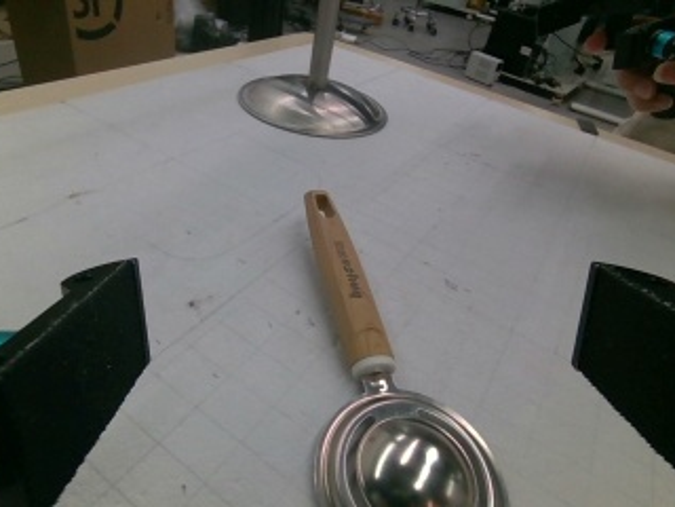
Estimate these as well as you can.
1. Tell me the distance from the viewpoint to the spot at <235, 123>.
Its depth is about 39.5 cm.
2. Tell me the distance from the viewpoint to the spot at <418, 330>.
Its depth is about 24.0 cm.
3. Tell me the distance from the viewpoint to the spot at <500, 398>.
Its depth is about 21.6 cm.
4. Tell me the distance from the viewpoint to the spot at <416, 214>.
Its depth is about 33.0 cm.
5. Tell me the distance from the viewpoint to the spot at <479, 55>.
Its depth is about 285.5 cm.
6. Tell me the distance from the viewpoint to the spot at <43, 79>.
Its depth is about 156.5 cm.
